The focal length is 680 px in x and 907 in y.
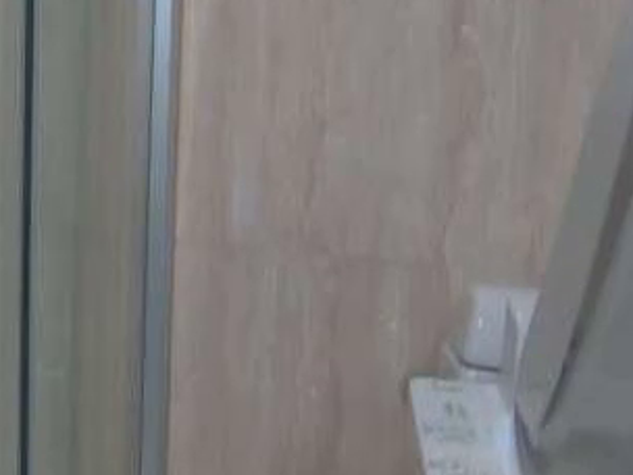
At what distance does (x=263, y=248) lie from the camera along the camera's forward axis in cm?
90.6

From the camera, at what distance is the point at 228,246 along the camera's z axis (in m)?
0.91

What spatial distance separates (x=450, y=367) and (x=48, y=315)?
1.404 ft

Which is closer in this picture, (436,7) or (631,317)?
(631,317)

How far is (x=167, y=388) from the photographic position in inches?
35.54

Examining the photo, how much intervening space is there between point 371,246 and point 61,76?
0.45 metres

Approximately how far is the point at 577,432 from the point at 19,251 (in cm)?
47.7

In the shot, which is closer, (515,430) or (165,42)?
(515,430)

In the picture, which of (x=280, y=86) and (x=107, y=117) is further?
(x=280, y=86)

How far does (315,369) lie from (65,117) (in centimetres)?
43.2

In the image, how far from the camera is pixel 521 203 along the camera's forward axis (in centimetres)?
90.0

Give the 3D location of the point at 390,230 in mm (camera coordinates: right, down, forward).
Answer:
(93, -5, 902)

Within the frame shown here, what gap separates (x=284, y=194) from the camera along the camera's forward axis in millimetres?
905

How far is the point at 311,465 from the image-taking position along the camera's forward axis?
2.974 feet

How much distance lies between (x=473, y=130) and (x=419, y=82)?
0.08m

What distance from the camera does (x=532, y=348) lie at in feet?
1.93

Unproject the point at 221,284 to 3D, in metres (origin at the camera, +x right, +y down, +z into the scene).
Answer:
(-0.129, 0.049, 0.908)

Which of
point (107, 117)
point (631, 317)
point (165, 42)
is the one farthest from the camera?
point (165, 42)

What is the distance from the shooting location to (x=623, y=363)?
1.856ft

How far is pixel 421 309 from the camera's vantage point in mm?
905

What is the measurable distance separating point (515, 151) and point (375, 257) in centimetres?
20.1

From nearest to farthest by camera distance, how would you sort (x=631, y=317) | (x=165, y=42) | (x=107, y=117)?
1. (x=631, y=317)
2. (x=107, y=117)
3. (x=165, y=42)

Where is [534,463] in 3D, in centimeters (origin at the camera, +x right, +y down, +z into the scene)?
(18.9, 14.9, 60.0)
